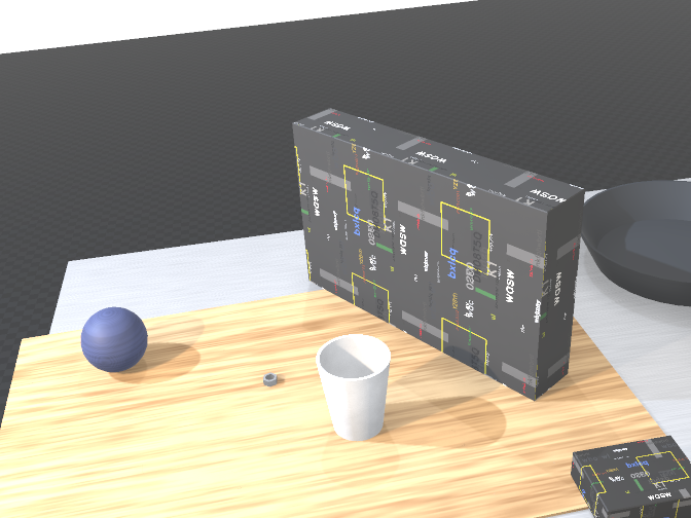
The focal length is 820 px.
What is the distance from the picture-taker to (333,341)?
73.6cm

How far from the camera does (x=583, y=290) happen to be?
921 millimetres

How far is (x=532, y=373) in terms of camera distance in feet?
2.465

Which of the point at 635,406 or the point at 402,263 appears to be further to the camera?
the point at 402,263

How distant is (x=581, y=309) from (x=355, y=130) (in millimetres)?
312

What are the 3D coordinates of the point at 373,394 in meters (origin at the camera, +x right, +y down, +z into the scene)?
(0.024, 0.116, 0.704)

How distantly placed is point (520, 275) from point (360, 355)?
0.526ft

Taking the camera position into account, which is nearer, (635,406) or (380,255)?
(635,406)

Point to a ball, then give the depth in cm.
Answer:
(114, 339), 80.4 cm

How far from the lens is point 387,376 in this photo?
2.336ft

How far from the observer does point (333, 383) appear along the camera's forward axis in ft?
2.285

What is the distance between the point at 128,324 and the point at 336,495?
0.923 feet

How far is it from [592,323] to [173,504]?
0.465m

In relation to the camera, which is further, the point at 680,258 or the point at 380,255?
the point at 680,258

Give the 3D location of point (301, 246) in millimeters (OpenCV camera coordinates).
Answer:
(-56, -16, 1048)

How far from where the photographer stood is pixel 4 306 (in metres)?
2.515

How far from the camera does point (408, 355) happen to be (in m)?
0.837

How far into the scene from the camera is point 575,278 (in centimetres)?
73.6

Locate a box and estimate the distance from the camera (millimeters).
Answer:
(641, 481), 639 millimeters
